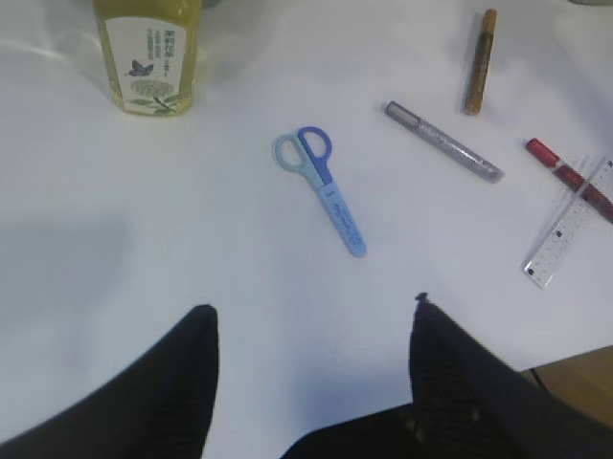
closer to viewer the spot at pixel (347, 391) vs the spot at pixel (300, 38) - The spot at pixel (347, 391)
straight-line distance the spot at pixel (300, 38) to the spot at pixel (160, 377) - 40.0 centimeters
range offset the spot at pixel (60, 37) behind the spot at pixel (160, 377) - 29.0 centimeters
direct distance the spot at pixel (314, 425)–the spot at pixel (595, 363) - 29.9 centimeters
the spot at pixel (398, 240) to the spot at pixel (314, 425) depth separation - 5.6 centimeters
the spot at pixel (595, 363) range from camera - 46.7 centimeters
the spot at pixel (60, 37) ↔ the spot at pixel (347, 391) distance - 35.7 centimeters
